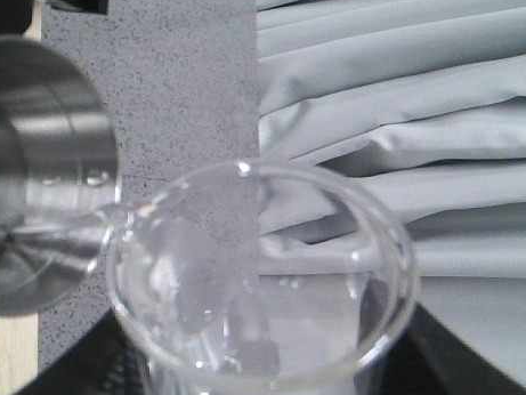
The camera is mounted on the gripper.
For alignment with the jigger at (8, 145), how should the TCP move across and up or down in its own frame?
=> left 5.2 centimetres and up 3.6 centimetres
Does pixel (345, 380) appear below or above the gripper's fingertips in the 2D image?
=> below
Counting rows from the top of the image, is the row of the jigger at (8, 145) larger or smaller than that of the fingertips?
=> smaller
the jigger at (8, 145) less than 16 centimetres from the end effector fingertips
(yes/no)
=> yes
